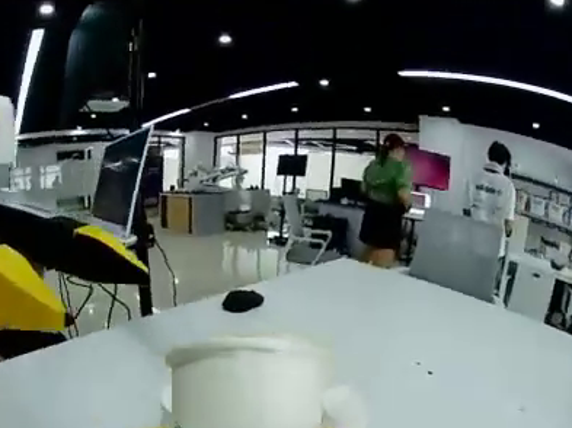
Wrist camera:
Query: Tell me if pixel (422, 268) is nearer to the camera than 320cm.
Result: Yep.
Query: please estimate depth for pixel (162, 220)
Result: 529cm.
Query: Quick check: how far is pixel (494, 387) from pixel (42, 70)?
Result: 477cm.
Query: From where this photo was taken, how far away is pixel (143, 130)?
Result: 60cm.
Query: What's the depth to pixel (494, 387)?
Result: 40cm.
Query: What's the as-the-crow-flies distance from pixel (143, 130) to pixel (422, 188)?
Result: 315cm.
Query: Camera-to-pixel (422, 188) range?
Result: 318cm.
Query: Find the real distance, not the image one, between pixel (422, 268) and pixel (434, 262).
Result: 7cm.
